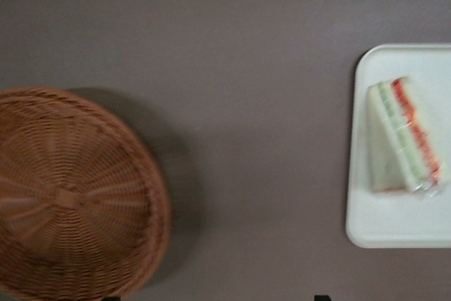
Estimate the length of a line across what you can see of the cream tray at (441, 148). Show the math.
True span: about 27.0 cm
Endpoints: (441, 44), (441, 247)
Span in the image = 247 - 44 = 203 px
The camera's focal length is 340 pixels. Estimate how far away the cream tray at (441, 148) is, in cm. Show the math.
Distance = focal length * true span / span in the image = 340 * 27.0 / 203 = 45.2 cm
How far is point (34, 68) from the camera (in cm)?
41.8
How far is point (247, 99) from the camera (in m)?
0.42
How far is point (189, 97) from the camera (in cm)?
42.3
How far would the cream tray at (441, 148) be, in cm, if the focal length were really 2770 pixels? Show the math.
Distance = focal length * true span / span in the image = 2770 * 27.0 / 203 = 368.4 cm
